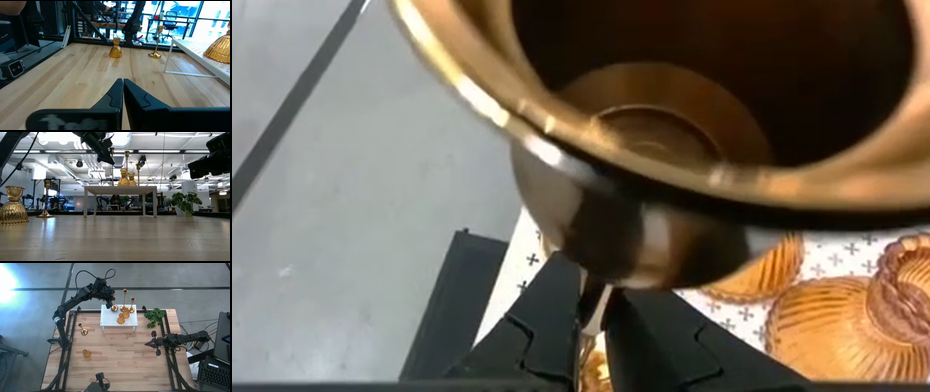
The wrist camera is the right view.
Q: How far away from the viewer does the spot at pixel (395,153) sit? Answer in a sentence.
A: It's 1.53 meters away.
Q: Which one is closer up, the spot at pixel (234,236) or the spot at pixel (757,281)? Answer in a sentence.
A: The spot at pixel (757,281) is in front.
Q: Tell me the distance between the camera and the spot at pixel (344,211). Tell me briefly.
A: Roughly 1.44 meters from the viewpoint.
Q: How far from the camera would you say the spot at pixel (364,220) is? Tell me briefly.
A: 1.42 meters, roughly.
Q: Find the depth of the spot at pixel (288,31). Tell me briefly.
A: Maybe 1.80 meters.
Q: Depth estimate for the spot at pixel (344,357), please. Answer in a sentence.
A: I'd estimate 1.24 meters.
